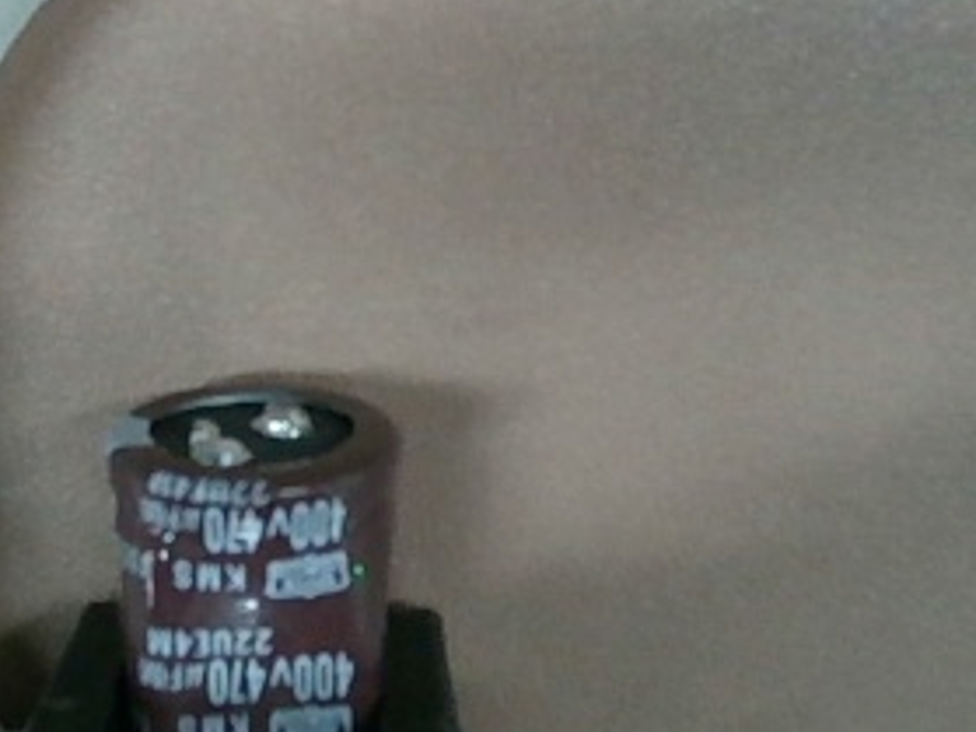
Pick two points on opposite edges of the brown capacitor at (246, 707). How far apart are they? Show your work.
Physical size ≈ 2.4 cm
Edge pixels: (134, 707), (376, 707)
Apparent size = 376 − 134 = 242 px
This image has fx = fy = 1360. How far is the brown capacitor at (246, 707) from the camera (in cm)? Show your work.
Depth = focal length × physical size ÷ apparent size = 1360 × 2.4 ÷ 242 = 13.5 cm
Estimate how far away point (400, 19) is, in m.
0.153
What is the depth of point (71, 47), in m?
0.155
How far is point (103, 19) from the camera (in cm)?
15.5
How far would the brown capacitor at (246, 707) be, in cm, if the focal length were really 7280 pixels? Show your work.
Depth = focal length × physical size ÷ apparent size = 7280 × 2.4 ÷ 242 = 72.2 cm
